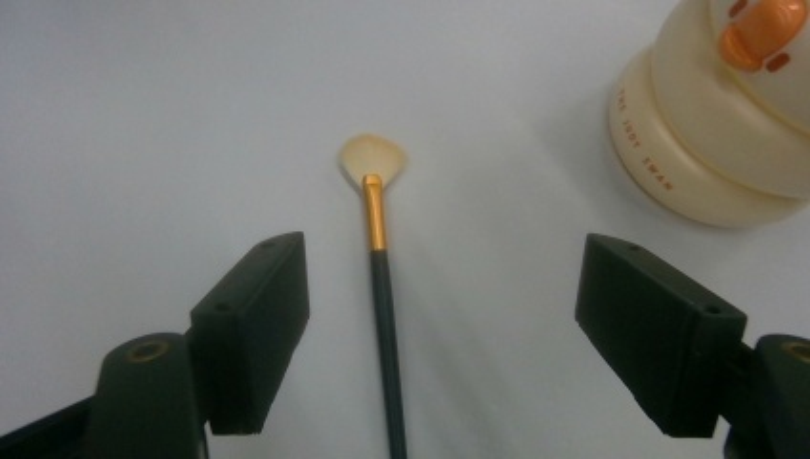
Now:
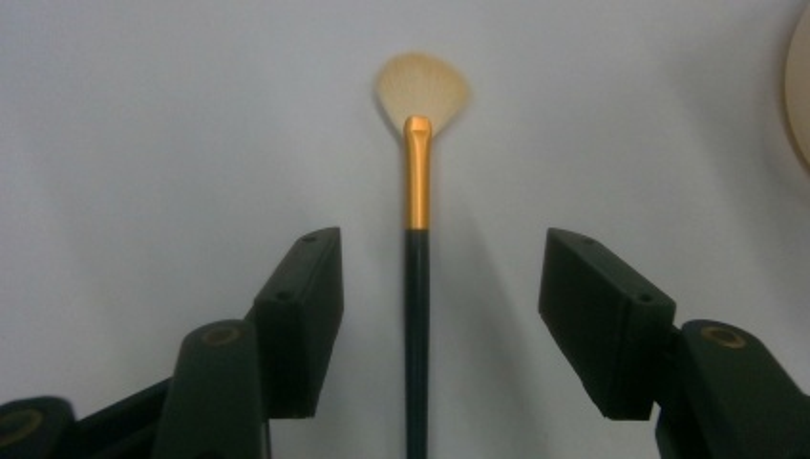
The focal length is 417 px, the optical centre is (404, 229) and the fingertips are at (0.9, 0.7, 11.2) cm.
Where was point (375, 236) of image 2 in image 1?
[345, 263]
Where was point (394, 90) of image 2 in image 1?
[353, 158]
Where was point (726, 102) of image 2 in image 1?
[583, 154]
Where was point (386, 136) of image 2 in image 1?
[349, 191]
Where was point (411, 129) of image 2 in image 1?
[367, 182]
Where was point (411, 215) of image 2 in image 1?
[373, 242]
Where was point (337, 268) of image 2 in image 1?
[298, 274]
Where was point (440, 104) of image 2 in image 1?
[386, 166]
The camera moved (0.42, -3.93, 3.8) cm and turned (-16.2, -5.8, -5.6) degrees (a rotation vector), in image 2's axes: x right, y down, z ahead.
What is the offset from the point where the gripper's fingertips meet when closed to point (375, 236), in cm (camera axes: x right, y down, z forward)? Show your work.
Same point in image 1: (345, 263)
Lens distortion: small
With the camera's turn undone = (345, 263) rotated by (16.2, 5.8, 5.6) degrees = (390, 140)
Parallax in y = 140 - 236 = -96 px
Pixels from centre = 140 - 229 = -89 px
Depth = (focal length * move down - pixels from centre * move ahead) / parallax = (417 * (-3.93) - (-89) * 3.8) / (-96) = (-1638.81 - (-338.2)) / (-96) = -1300.61 / (-96) = 13.5 cm
Right of the camera = (x - centre x) * depth / focal length = (375 - 404) * 13.5 / 417 = -0.9 cm
Down from the camera = (y - centre y) * depth / focal length = (236 - 229) * 13.5 / 417 = 0.2 cm
Offset = (right, down, depth) - fingertips = (-0.9, 0.2, 13.5) - (0.9, 0.7, 11.2) = (-1.8, -0.5, 2.3) cm
Between the fingers? no
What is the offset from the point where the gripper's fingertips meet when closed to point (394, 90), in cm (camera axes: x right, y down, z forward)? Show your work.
Same point in image 1: (353, 158)
Lens distortion: small
With the camera's turn undone = (353, 158) rotated by (16.2, 5.8, 5.6) degrees = (407, 25)
Parallax in y = 25 - 90 = -65 px
Pixels from centre = 25 - 229 = -204 px
Depth = (focal length * move down - pixels from centre * move ahead) / parallax = (417 * (-3.93) - (-204) * 3.8) / (-65) = (-1638.81 - (-775.2)) / (-65) = -863.61 / (-65) = 13.3 cm
Right of the camera = (x - centre x) * depth / focal length = (394 - 404) * 13.3 / 417 = -0.3 cm
Down from the camera = (y - centre y) * depth / focal length = (90 - 229) * 13.3 / 417 = -4.4 cm
Offset = (right, down, depth) - fingertips = (-0.3, -4.4, 13.3) - (0.9, 0.7, 11.2) = (-1.2, -5.1, 2.1) cm
Between the fingers? no
